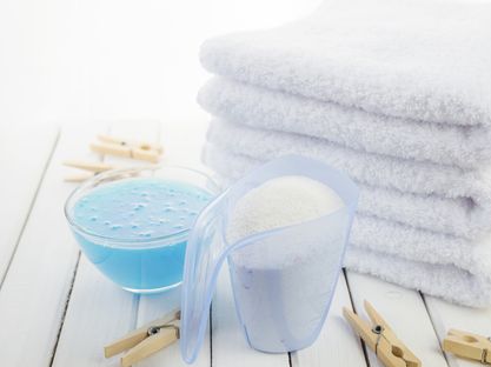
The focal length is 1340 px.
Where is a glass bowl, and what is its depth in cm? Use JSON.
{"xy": [139, 222], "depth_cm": 88.0}
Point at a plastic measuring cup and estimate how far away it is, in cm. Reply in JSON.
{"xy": [267, 264], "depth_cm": 80.4}
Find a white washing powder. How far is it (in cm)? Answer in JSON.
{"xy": [286, 260], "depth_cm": 80.4}
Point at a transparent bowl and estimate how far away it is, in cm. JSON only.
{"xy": [135, 251], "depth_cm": 85.7}
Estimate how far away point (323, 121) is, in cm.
90.0
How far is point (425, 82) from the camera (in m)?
0.851
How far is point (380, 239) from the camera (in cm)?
90.8
